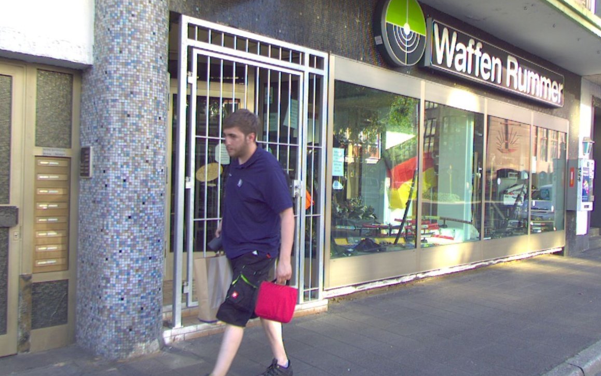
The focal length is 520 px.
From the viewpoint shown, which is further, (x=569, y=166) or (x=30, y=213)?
(x=569, y=166)

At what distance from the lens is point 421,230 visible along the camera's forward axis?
6785 millimetres

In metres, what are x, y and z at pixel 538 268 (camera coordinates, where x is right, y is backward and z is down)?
(3.96, -8.54, 1.28)

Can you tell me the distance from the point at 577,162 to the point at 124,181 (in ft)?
31.0

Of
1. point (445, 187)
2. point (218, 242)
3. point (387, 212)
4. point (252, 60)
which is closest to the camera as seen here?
point (218, 242)

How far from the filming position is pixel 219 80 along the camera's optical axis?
5.91 meters

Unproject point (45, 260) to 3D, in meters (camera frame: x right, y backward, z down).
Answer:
(-2.04, -4.14, 0.56)

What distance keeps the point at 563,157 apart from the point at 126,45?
9370 millimetres

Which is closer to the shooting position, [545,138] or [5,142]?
[5,142]

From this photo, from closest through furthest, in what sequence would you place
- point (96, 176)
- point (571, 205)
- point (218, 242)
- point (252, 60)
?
point (218, 242), point (96, 176), point (252, 60), point (571, 205)

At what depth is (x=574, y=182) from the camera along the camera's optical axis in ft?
34.2

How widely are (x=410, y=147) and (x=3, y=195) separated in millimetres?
5805

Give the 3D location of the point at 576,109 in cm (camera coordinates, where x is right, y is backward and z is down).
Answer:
(571, -1062, -156)

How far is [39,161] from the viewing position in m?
4.10

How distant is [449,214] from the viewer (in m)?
8.32

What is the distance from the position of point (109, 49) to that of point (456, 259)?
5.43 metres

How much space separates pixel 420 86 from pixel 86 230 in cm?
444

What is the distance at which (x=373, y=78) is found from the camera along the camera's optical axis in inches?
238

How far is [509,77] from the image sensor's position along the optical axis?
806 cm

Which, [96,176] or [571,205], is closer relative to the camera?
[96,176]

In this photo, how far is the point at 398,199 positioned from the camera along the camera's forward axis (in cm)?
787

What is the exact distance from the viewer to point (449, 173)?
8304mm

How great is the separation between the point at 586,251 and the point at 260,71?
28.0ft
